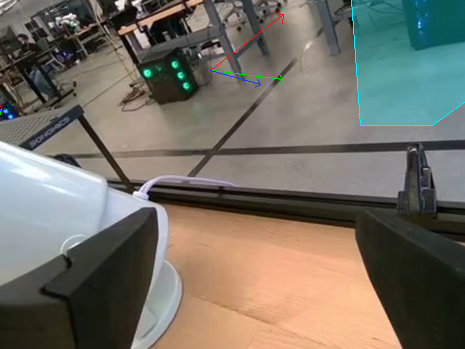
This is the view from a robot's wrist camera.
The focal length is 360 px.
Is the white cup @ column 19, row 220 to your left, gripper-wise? yes
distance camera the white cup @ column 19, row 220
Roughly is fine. about 219 mm
